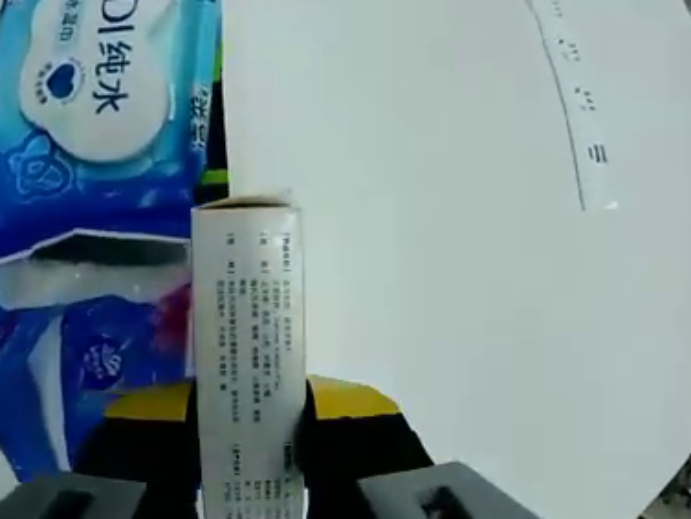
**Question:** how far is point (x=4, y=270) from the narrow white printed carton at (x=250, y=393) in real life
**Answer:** Around 0.120 m

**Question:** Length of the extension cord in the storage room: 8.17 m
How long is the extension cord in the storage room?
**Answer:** The extension cord is 8.17 m long.

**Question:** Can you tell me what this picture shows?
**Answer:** A gripper with black and yellow fingers holds a narrow printed box over a white surface, with blue plastic packages on the left.

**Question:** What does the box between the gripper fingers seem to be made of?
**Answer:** Thin cardboard

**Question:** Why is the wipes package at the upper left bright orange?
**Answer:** It's actually blue and white.

